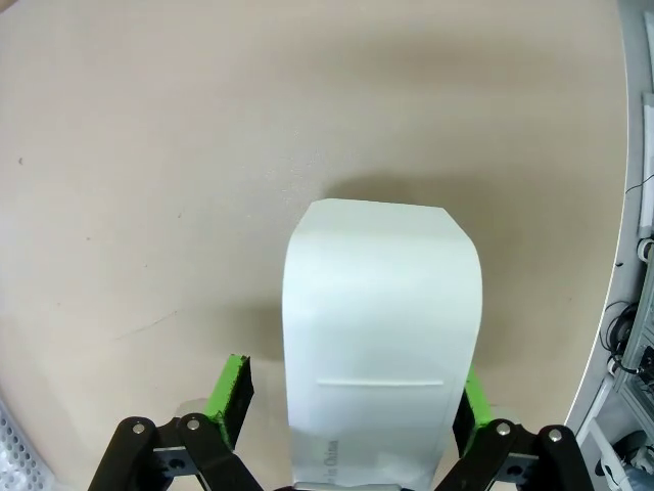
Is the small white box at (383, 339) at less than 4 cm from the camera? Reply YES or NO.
NO
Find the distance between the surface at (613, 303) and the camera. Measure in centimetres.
106.0
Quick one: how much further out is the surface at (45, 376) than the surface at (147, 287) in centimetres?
3.8
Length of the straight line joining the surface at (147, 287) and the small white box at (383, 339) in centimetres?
13.3
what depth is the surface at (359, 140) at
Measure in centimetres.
13.6
